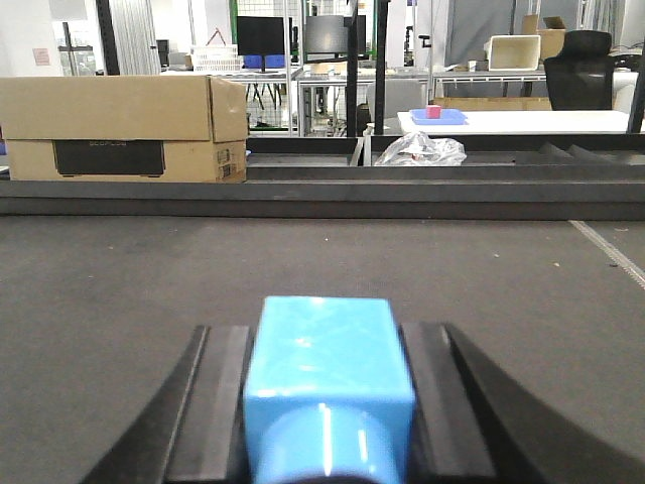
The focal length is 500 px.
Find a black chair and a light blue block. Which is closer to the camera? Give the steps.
Black chair: pixel (578, 72), depth ≈ 256.9 cm
Light blue block: pixel (328, 379), depth ≈ 8.7 cm
Comparison: 8.7 < 256.9
Closer to the camera: light blue block
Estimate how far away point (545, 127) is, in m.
1.98
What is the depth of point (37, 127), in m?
1.03
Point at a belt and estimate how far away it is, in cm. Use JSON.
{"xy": [132, 282], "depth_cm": 78.7}
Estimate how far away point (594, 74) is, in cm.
257.6
